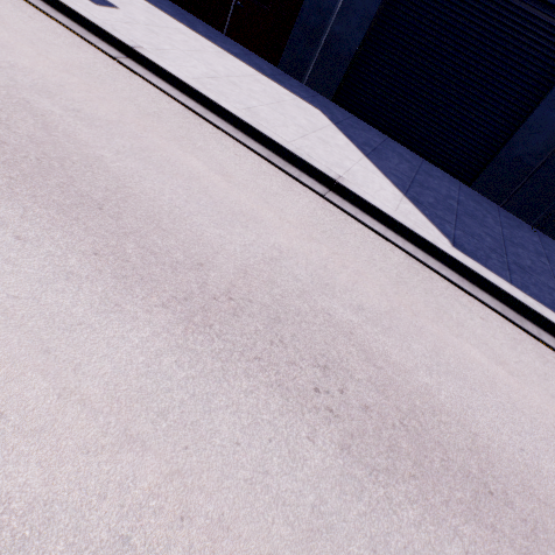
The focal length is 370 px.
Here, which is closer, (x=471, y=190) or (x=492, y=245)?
(x=492, y=245)

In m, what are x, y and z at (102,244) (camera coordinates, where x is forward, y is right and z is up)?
(3.85, -1.81, 0.35)

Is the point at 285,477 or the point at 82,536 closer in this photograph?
the point at 82,536

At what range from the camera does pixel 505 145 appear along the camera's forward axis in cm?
1008

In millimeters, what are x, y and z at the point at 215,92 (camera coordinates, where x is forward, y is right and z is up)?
(7589, -1298, 3863)

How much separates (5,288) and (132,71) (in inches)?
233

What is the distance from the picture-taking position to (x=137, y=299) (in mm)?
3563

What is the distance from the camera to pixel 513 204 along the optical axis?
10.5 meters

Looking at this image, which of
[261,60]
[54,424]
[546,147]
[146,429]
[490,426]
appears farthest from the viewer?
[261,60]

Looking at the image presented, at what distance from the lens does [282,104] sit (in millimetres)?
8973

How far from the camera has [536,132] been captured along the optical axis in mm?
9652

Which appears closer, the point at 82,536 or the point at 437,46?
the point at 82,536

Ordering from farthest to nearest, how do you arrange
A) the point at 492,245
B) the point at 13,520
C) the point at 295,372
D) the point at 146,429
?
1. the point at 492,245
2. the point at 295,372
3. the point at 146,429
4. the point at 13,520

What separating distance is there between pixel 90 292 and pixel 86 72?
16.6ft

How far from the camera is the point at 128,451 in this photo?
105 inches

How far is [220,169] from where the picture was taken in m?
5.97

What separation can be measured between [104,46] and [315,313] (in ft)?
23.4

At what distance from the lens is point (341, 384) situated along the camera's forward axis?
3879 millimetres

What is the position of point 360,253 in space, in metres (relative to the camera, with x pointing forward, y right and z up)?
(5.94, 1.33, 0.40)

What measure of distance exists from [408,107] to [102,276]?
34.7 ft

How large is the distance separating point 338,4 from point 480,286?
342 inches

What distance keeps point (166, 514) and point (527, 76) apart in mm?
12149

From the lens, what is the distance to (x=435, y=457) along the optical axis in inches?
147
